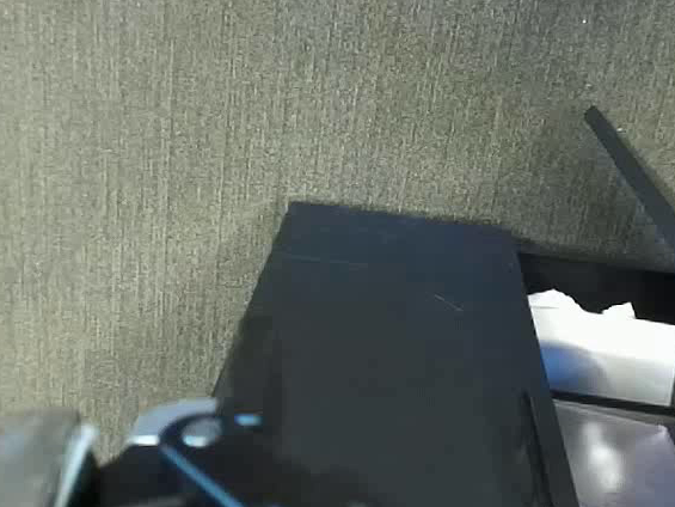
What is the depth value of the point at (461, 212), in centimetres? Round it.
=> ~128 centimetres
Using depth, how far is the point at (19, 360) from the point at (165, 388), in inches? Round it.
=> ~10 inches
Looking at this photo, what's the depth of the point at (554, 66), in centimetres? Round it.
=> ~119 centimetres
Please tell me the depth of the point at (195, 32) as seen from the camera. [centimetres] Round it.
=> ~122 centimetres
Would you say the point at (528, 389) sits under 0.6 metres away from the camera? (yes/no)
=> no
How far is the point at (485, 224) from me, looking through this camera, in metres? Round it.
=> ~1.27 metres
